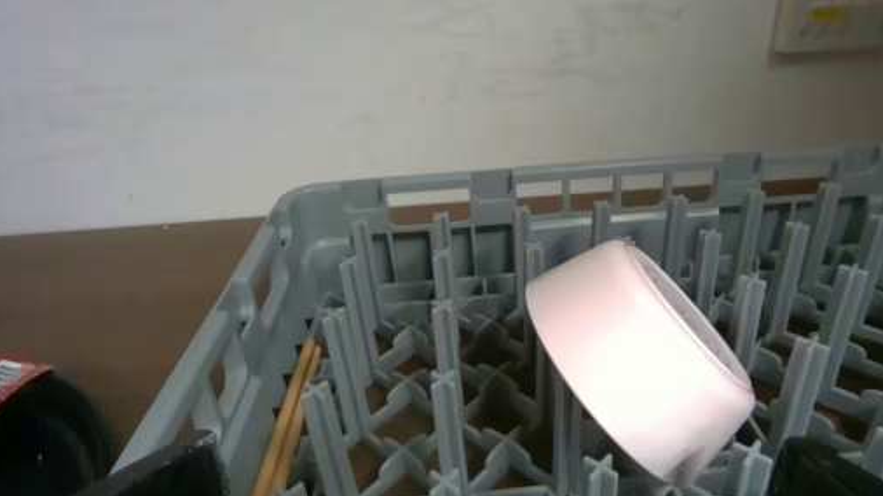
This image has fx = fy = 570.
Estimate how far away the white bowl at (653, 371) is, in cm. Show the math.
Real span ≈ 10.1 cm
Edge pixels: (562, 264), (719, 450)
Span in pixels = √((719 - 562)² + (450 - 264)²) = 243 px
Depth = focal length · real span / span in pixels = 570 · 10.1 / 243 = 23.7 cm
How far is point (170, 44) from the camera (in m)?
0.54
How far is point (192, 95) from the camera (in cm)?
56.2
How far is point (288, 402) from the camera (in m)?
0.32
